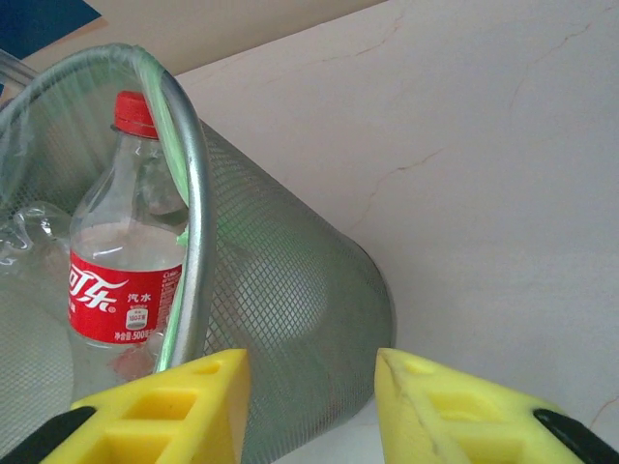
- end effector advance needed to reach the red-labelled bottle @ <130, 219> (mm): 108
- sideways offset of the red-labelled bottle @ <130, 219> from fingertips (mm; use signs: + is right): -94
